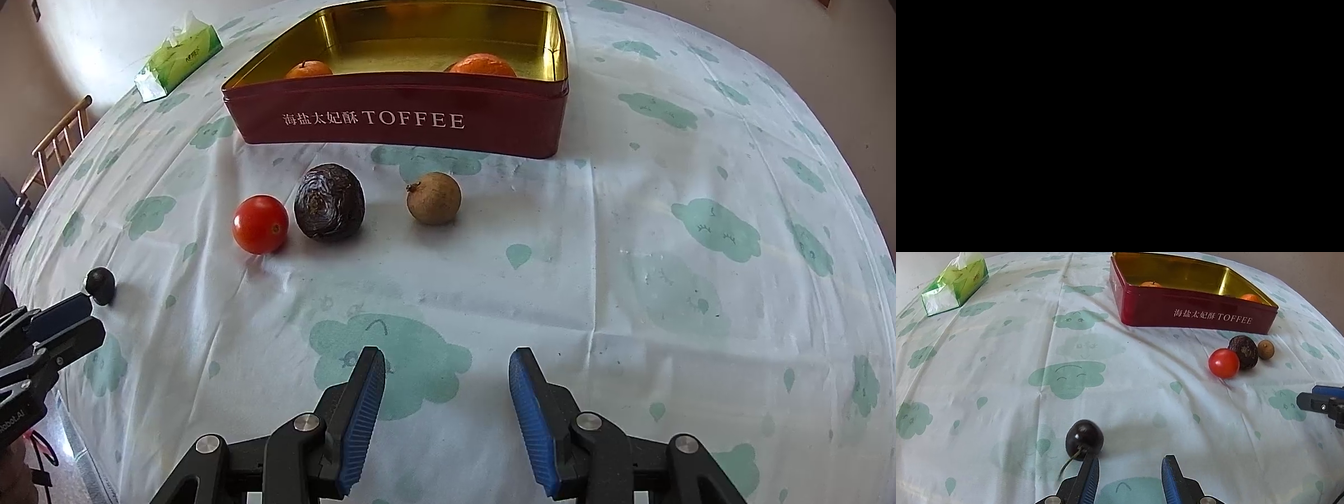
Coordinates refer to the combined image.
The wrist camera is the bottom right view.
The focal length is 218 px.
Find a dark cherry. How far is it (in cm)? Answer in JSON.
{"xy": [1084, 437], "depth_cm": 13.6}
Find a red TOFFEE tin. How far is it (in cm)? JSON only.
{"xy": [1199, 318], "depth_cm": 24.9}
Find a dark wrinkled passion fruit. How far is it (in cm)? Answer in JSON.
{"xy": [1244, 351], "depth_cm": 20.7}
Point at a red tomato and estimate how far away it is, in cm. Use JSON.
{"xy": [1223, 363], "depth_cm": 18.9}
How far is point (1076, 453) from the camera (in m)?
0.138
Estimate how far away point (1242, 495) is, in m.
0.133
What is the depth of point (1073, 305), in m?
0.269
